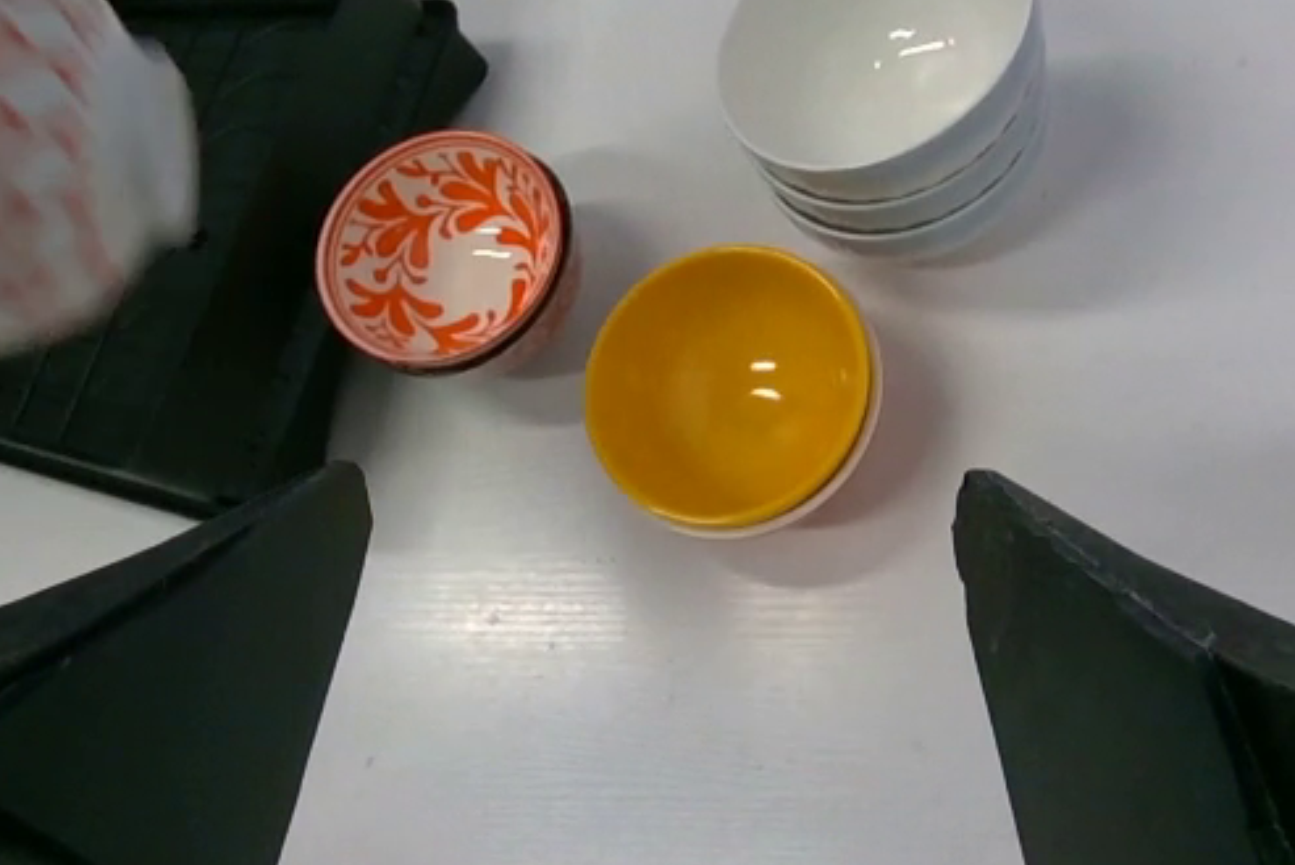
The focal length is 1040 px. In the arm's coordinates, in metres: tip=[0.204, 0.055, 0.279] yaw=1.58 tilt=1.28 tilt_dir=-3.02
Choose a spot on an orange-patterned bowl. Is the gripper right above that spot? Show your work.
Orange-patterned bowl: pixel (445, 261)
Spot straight below the gripper: (943, 673)
Error right in the image ≈ -0.216 m
Error up in the image ≈ 0.197 m
Image right, in the arm's axes = (cos(yaw), sin(yaw)) = (cos(1.58), sin(1.58)) = (-0.009, 1.000)
Image up, in the arm's axes = (-sin(yaw), cos(yaw)) = (-1.000, -0.009)
Move = error right · image right + error up · image up = -0.216 · (-0.009, 1.000) + 0.197 · (-1.000, -0.009) = (-0.195, -0.218) m
Target = tip + move = (0.204, 0.055) + (-0.195, -0.218) = (0.009, -0.163) m
Length of the move = √((-0.195)² + (-0.218)²) = 0.292 m
Lined up (within 0.02 m)? 0.292 ≥ 0.02, so no
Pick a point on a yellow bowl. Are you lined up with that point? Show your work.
Yellow bowl: pixel (731, 366)
Spot straight below the gripper: (943, 673)
Error right in the image ≈ -0.070 m
Error up in the image ≈ 0.121 m
Image right, in the arm's axes = (cos(yaw), sin(yaw)) = (cos(1.58), sin(1.58)) = (-0.009, 1.000)
Image up, in the arm's axes = (-sin(yaw), cos(yaw)) = (-1.000, -0.009)
Move = error right · image right + error up · image up = -0.070 · (-0.009, 1.000) + 0.121 · (-1.000, -0.009) = (-0.120, -0.071) m
Target = tip + move = (0.204, 0.055) + (-0.120, -0.071) = (0.084, -0.016) m
Length of the move = √((-0.120)² + (-0.071)²) = 0.139 m
Lined up (within 0.02 m)? 0.139 ≥ 0.02, so no
